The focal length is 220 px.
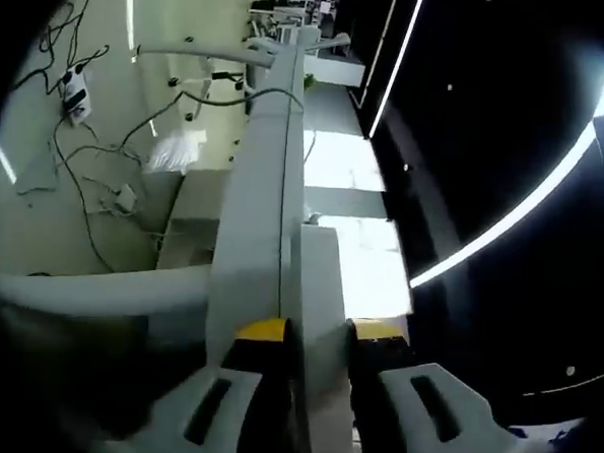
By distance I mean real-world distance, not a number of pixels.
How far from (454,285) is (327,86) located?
6.23 meters

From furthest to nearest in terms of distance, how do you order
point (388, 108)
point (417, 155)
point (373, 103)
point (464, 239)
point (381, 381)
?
1. point (373, 103)
2. point (388, 108)
3. point (417, 155)
4. point (464, 239)
5. point (381, 381)

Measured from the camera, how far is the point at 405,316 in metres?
2.72

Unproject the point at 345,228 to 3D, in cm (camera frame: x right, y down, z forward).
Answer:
(69.9, 2.5, 337.6)

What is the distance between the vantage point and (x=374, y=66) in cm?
379.1

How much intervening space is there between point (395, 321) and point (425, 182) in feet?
6.78

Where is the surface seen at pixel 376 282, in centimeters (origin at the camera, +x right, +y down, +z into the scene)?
(108.9, 84.4, 296.0)

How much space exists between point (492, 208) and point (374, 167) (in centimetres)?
291.3

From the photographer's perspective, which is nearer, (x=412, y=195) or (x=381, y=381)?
(x=381, y=381)

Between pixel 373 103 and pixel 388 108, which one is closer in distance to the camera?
pixel 388 108

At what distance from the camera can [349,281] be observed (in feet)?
9.69

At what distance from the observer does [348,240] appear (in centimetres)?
327.2

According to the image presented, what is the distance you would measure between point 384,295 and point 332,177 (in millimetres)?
2271

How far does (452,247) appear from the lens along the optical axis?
6.915 feet

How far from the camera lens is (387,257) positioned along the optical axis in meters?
3.17

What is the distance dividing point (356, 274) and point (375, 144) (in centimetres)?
294.8

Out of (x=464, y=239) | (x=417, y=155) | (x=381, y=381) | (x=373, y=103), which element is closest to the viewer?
(x=381, y=381)

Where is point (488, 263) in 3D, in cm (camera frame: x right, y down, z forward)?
(189.5, 40.3, 153.4)

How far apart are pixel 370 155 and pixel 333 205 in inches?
68.10

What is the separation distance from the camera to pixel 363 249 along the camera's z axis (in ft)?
10.54

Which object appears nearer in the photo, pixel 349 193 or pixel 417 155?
pixel 417 155

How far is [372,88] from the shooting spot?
4.28m

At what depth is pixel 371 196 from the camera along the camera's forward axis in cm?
367.6
